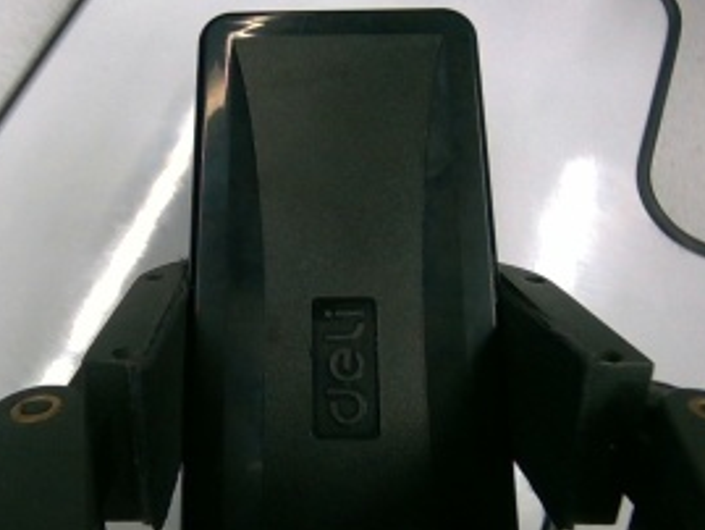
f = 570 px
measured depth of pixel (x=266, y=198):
8.2 centimeters
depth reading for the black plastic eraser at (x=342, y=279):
7.9 centimeters
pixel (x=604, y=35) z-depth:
17.2 centimeters
